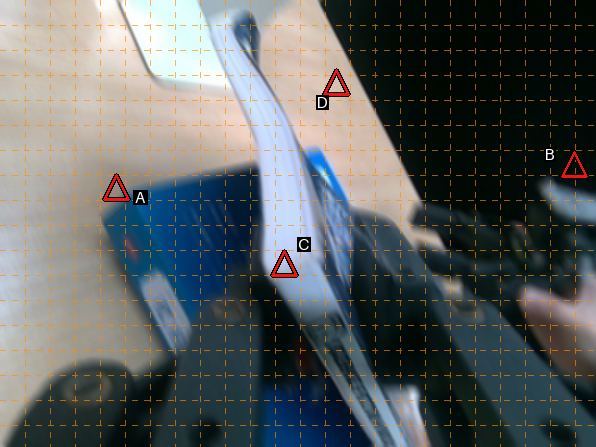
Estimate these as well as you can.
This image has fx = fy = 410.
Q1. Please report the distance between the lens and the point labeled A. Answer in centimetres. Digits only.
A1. 21.5

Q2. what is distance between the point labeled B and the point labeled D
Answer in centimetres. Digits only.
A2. 70.2

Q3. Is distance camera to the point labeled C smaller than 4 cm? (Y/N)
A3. N

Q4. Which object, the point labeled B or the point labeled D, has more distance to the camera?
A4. point labeled B

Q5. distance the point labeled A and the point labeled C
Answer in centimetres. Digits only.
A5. 18.0

